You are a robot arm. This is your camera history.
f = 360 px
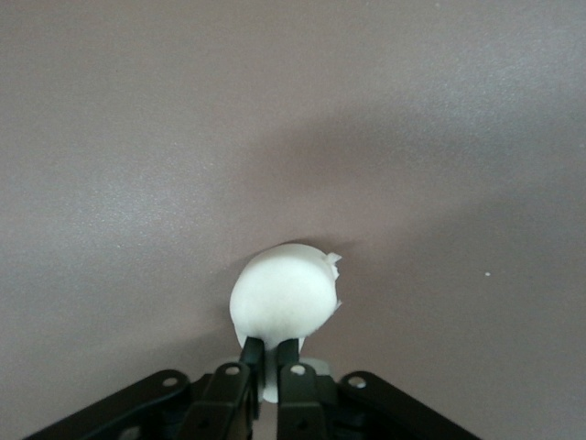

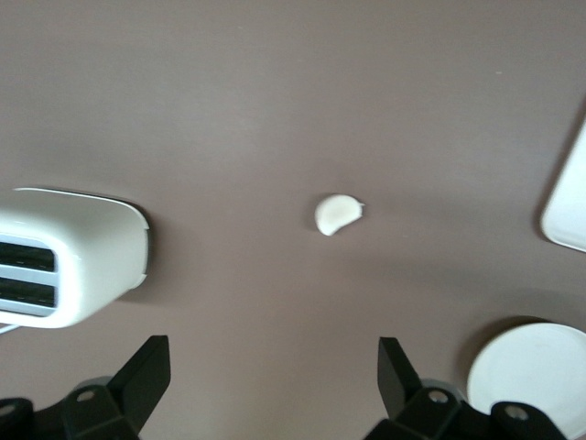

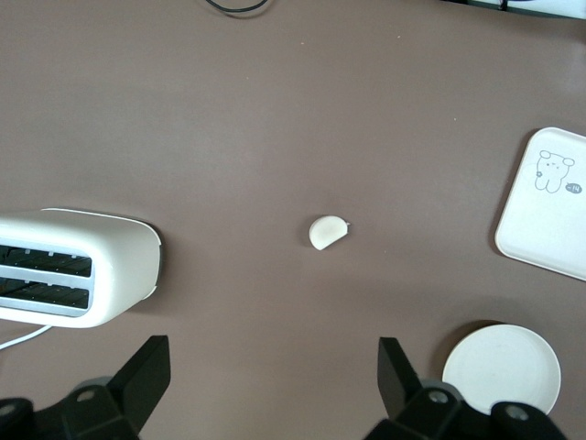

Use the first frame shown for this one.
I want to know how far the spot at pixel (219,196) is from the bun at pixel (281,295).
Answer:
about 2.2 in
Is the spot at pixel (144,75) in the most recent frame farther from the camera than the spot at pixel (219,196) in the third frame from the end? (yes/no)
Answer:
yes
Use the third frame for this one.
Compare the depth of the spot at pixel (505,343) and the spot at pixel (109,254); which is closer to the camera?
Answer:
the spot at pixel (109,254)
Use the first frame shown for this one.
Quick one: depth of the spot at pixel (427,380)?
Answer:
about 7.0 in
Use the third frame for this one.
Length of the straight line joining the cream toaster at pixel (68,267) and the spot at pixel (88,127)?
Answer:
about 9.7 in
